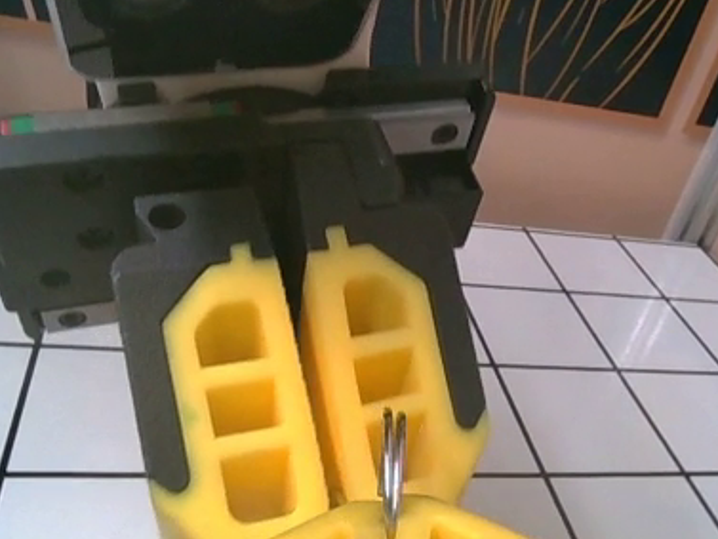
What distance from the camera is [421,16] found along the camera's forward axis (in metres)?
0.653

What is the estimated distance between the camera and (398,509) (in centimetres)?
8.5

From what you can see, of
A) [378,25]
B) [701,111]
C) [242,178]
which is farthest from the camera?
[701,111]

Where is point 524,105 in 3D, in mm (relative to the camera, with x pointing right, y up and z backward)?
(159, 157, -716)

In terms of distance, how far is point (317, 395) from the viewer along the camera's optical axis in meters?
0.125

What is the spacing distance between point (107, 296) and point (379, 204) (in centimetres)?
6.1

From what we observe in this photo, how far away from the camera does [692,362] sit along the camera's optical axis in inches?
23.04

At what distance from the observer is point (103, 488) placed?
38.1cm

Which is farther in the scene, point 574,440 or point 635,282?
point 635,282

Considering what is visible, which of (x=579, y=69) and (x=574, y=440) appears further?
(x=579, y=69)

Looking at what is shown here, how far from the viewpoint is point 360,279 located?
0.127m

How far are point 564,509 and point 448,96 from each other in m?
0.339

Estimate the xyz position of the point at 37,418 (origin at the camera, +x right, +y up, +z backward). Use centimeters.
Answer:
(-17.4, -8.0, -41.1)

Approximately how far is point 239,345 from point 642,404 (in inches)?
18.33

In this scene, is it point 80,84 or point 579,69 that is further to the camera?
point 579,69

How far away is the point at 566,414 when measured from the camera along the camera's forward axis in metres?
0.503

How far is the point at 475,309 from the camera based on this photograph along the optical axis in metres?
0.586

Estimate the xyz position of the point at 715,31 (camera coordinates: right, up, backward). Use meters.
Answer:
(0.342, 0.228, -0.708)

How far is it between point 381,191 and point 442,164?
3.8 centimetres

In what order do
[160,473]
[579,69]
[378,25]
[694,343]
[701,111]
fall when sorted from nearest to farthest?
[160,473]
[694,343]
[378,25]
[579,69]
[701,111]

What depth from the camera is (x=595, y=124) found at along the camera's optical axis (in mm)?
741

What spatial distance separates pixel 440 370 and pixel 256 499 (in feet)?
0.119
